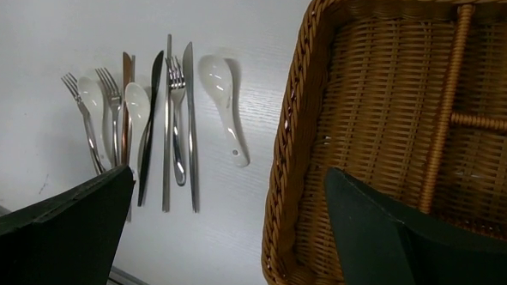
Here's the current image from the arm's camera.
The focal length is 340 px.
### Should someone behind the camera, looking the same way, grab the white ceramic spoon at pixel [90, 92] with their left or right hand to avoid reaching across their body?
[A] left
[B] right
A

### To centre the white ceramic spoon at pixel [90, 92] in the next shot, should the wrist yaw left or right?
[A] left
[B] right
A

